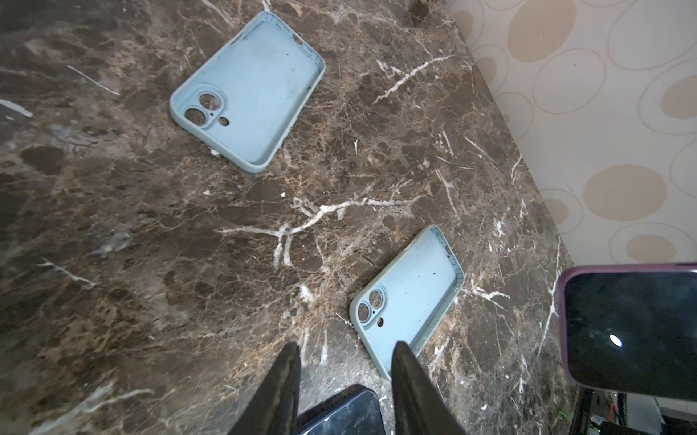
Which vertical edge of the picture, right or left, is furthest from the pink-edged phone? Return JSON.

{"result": "left"}

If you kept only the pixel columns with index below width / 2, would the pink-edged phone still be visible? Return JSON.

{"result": "no"}

